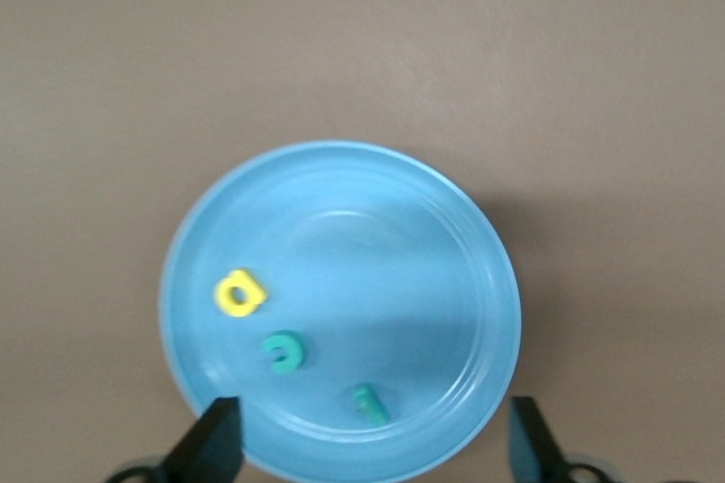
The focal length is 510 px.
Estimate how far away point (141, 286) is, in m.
0.304
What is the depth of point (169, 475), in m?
0.113
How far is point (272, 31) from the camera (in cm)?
27.8
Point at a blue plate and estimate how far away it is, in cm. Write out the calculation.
Position in the image: (378, 230)
Edge pixels: (206, 191), (475, 433)
Apparent span = √((475 - 206)² + (433 - 191)²) = 362 px
True span ≈ 19.8 cm
Depth = focal length · true span / apparent span = 510 · 19.8 / 362 = 27.9 cm
